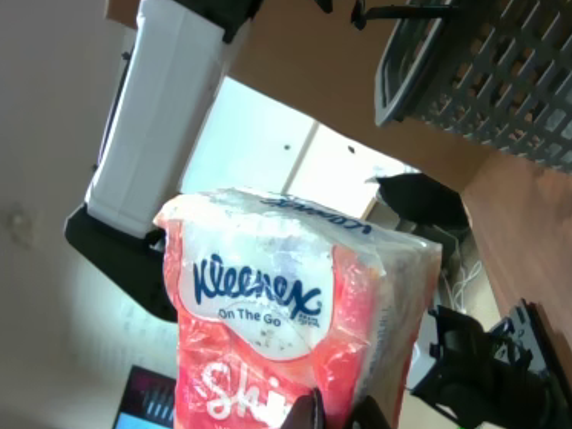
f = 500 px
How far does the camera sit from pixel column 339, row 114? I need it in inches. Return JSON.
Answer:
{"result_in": 36.1}
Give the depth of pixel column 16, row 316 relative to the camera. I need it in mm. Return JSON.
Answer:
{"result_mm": 3506}
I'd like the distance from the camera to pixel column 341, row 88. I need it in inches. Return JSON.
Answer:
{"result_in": 35.3}
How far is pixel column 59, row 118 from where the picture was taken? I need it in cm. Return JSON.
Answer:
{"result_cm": 274.0}
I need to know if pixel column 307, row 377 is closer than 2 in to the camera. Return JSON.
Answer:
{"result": false}
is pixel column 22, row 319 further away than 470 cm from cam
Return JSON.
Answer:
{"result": false}
